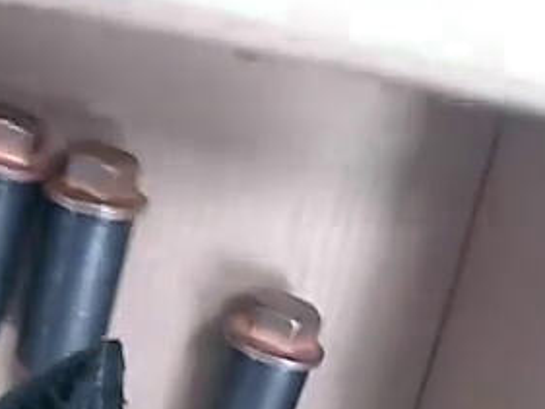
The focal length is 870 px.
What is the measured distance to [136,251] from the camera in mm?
169

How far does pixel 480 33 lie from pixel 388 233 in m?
0.041

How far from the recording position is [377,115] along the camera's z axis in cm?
16.9

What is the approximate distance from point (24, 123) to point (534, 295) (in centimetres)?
9.0

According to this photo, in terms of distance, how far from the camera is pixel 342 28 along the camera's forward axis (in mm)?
165

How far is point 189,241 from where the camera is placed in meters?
0.170

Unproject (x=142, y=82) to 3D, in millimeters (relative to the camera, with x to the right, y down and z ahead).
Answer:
(-24, -23, 161)

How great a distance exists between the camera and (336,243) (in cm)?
17.4

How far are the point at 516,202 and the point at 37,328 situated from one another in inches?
3.47

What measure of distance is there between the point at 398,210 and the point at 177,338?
5.1 centimetres

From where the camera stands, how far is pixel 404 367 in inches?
7.24

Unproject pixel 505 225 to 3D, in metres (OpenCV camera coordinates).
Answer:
(0.042, 0.004, 0.166)

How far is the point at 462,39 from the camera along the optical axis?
0.554 ft

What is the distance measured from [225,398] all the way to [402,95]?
0.066m

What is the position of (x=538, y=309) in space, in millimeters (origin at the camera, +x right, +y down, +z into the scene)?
(44, 17, 150)

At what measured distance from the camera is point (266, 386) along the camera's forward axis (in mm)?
160

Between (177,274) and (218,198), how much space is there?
0.057 ft

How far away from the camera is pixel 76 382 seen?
0.120 meters
